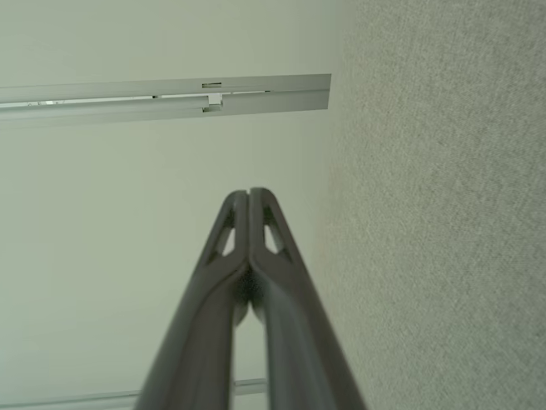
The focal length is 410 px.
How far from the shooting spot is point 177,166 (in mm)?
800

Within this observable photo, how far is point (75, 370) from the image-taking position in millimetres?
1153

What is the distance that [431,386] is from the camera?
0.255 m

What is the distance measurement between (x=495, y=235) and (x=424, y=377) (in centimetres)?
11.6

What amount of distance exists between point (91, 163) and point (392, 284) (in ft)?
2.107

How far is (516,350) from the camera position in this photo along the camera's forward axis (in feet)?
0.605

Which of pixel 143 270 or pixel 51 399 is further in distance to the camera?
pixel 51 399

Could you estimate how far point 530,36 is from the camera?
0.155 metres

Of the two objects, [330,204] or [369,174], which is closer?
[369,174]

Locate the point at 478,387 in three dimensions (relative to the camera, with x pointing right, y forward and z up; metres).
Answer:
(0.098, 0.212, -0.087)

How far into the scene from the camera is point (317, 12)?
66.2 centimetres

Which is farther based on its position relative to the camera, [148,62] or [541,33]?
[148,62]

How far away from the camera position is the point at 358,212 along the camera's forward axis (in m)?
0.339

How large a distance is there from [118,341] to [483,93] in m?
1.126

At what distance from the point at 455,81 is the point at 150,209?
0.738 meters

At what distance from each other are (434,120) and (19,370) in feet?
4.259

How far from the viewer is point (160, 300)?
1028 millimetres

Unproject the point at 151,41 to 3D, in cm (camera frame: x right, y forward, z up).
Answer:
(-19.8, 64.2, 26.8)

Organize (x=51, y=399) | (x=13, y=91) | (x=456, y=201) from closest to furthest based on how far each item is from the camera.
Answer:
1. (x=456, y=201)
2. (x=13, y=91)
3. (x=51, y=399)

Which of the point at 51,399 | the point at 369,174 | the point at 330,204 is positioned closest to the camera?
the point at 369,174

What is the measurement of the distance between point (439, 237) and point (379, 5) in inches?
6.21

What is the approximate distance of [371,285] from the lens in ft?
1.070

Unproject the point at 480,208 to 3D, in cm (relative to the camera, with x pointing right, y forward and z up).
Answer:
(9.3, 19.4, -0.1)
